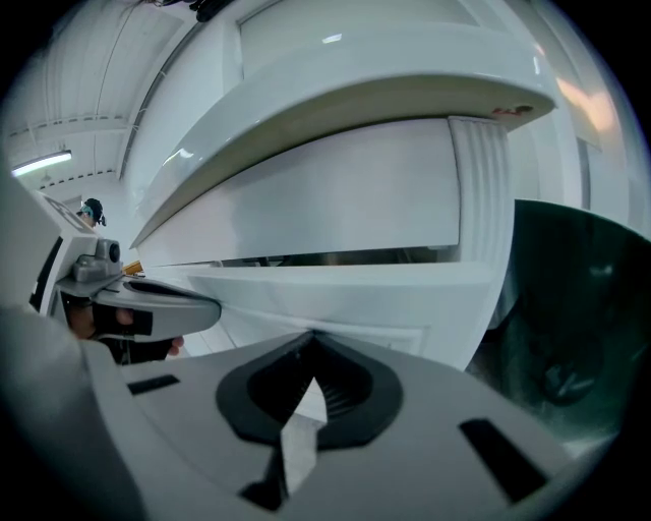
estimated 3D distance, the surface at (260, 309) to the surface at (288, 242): 6 cm.
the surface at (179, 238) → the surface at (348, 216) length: 29 cm.
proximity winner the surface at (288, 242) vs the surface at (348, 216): The surface at (348, 216).
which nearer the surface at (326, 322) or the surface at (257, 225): The surface at (326, 322).
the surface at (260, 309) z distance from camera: 12 cm.
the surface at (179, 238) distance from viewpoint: 21 cm.
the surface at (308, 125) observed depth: 8 cm.
